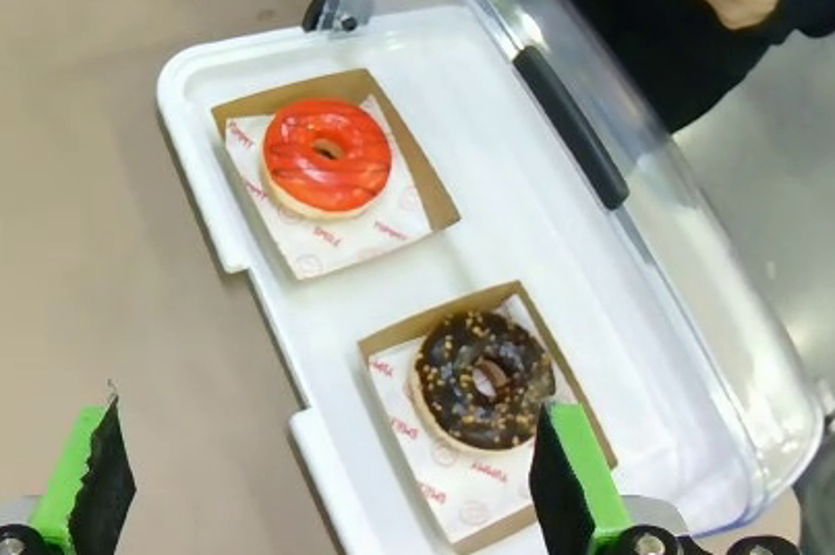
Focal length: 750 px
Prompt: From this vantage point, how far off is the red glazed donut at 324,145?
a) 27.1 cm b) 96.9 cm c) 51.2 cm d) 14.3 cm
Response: c

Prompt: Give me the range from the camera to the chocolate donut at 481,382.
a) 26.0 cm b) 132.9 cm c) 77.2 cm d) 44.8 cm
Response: d

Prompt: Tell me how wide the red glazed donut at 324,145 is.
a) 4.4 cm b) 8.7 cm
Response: b

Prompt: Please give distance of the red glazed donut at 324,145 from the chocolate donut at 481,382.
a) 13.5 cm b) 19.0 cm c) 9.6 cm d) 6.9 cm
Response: b

